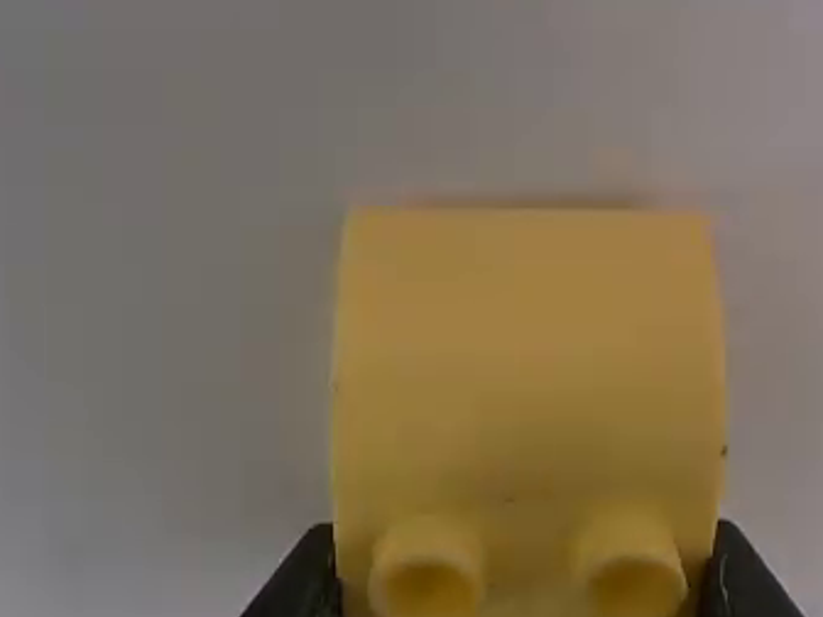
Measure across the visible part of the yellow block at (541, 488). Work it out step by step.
Actual size ≈ 3.2 cm
Opposite edges: (334, 488), (718, 488)
Apparent size = 718 - 334 = 384 px
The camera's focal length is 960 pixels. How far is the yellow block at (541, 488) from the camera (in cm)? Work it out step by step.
Distance = focal length × actual size / apparent size = 960 × 3.2 / 384 = 8.0 cm
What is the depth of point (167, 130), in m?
0.082
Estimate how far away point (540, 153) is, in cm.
8.8
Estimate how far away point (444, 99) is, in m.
0.084
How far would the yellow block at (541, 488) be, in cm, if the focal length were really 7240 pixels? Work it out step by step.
Distance = focal length × actual size / apparent size = 7240 × 3.2 / 384 = 60.3 cm
